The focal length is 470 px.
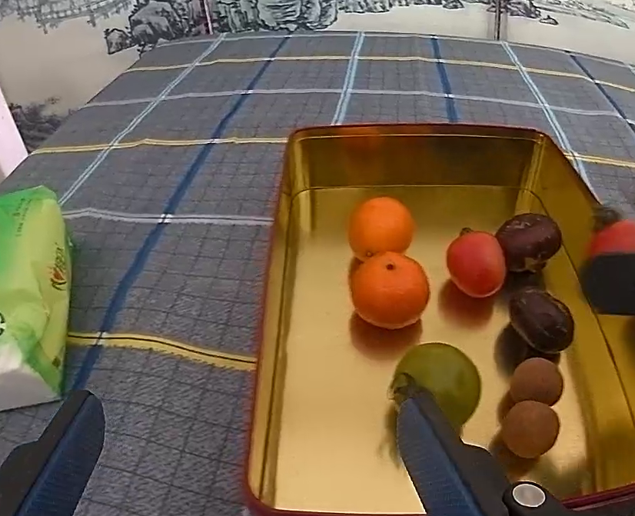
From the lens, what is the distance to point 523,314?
21.0 centimetres

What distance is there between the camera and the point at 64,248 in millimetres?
254

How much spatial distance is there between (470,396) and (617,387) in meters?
0.10

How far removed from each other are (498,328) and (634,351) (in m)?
0.08

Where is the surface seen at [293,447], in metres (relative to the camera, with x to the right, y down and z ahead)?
(-0.009, 0.080, 0.190)

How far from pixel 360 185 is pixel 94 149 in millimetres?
262

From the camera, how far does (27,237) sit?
22.5 centimetres

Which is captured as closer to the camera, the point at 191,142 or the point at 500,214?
the point at 500,214

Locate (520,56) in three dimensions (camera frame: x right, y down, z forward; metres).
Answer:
(0.278, -0.265, 0.550)

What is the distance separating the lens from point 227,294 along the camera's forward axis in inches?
10.21

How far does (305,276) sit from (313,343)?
48mm

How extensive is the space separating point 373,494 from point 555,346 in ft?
0.35

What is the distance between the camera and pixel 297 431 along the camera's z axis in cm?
19.6

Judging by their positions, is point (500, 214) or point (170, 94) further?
point (170, 94)

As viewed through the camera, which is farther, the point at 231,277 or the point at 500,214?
the point at 500,214

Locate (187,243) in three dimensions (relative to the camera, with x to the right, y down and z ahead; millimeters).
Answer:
(-83, -10, 294)

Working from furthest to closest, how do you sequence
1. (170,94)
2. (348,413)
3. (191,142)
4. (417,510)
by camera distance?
(170,94)
(191,142)
(348,413)
(417,510)

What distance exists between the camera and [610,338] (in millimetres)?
216

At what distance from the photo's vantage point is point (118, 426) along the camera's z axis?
0.636 feet

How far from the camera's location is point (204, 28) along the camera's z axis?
2.405 ft

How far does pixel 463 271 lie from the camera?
0.24m

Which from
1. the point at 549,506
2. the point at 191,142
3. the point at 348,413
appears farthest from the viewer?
the point at 191,142

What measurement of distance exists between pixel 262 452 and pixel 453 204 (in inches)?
8.31
